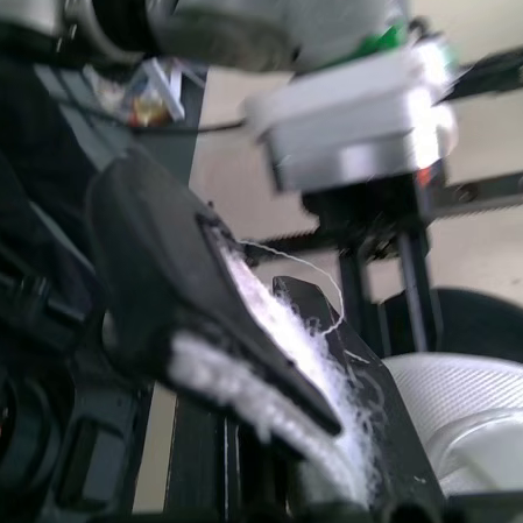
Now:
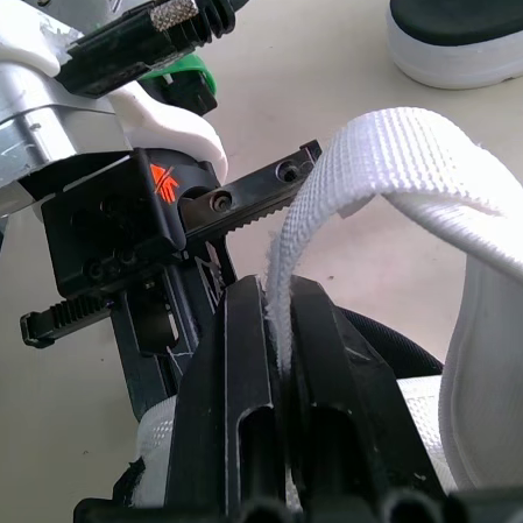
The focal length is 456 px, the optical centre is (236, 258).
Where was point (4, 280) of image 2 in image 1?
hidden
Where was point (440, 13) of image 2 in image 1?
out of view
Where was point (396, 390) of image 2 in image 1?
on the gripper
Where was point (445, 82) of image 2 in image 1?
out of view
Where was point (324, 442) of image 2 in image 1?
on the gripper
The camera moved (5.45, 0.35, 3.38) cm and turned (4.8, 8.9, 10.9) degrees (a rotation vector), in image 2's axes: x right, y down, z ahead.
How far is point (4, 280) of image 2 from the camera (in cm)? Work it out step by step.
Match in image 1: hidden, so can't triangulate
Depth ~ 25.5 cm
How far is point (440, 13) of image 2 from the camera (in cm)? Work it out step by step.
Match in image 1: out of view, so can't triangulate
Depth ~ 21.2 cm
